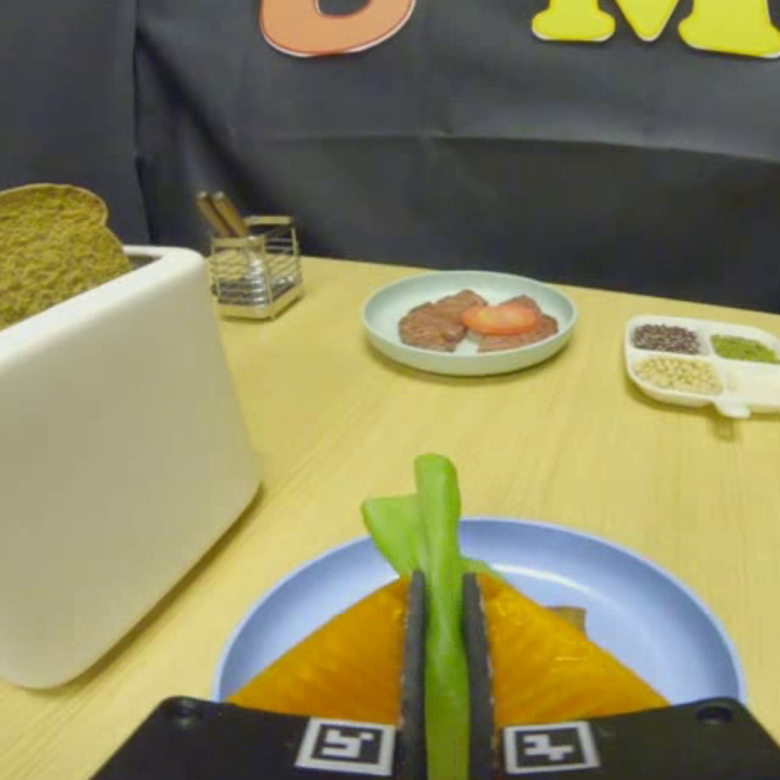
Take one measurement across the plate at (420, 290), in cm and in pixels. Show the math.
Real size ~ 20.0 cm
Edges: (364, 323), (574, 323)
Size in pixels = 574 - 364 = 210 px
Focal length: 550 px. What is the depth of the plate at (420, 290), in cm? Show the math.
Depth = focal length * real size / size in pixels = 550 * 20.0 / 210 = 52.4 cm
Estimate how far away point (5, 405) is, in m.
0.128
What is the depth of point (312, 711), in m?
0.071
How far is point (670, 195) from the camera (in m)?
0.668
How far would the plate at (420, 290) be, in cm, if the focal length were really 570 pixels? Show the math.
Depth = focal length * real size / size in pixels = 570 * 20.0 / 210 = 54.3 cm
